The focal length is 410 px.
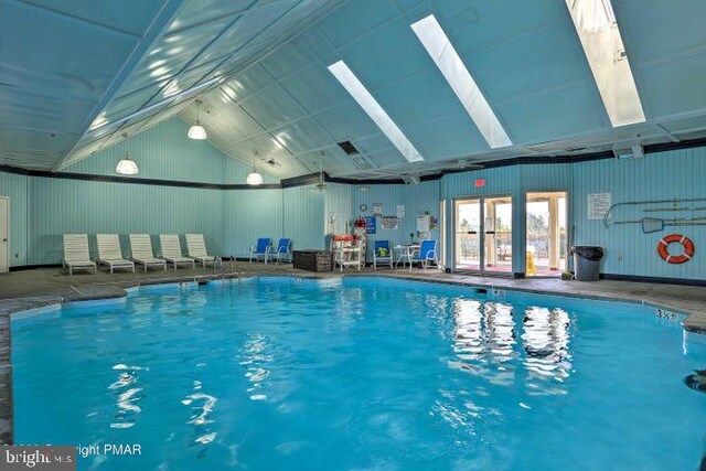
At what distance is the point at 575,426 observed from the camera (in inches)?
105

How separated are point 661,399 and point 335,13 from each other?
610cm

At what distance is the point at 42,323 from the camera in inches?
202

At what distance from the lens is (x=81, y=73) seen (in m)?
3.27

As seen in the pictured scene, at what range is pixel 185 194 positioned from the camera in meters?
12.2

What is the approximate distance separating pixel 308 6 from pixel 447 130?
11.3 feet

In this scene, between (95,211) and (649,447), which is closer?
(649,447)

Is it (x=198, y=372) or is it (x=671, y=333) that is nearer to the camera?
(x=198, y=372)

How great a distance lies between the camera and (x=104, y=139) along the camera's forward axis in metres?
8.09

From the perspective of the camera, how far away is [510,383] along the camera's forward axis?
335 cm

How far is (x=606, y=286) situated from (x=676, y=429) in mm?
5178

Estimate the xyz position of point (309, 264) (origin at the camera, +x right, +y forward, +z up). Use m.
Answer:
(-1.11, 10.37, -0.73)

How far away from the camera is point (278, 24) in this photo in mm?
5219

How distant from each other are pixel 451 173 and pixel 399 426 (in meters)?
7.89

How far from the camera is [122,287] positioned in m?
7.36

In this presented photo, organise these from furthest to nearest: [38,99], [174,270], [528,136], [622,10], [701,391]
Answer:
[174,270] → [528,136] → [622,10] → [38,99] → [701,391]

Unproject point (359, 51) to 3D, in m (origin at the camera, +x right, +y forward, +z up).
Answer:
(0.10, 6.60, 2.98)

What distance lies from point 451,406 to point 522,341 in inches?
77.0

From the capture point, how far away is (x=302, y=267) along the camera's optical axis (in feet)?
34.9

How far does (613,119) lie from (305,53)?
16.6 ft

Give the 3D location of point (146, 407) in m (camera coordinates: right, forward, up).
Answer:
(-1.46, 2.89, -1.22)

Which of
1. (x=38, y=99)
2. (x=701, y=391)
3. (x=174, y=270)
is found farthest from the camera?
(x=174, y=270)

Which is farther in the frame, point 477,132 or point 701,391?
point 477,132
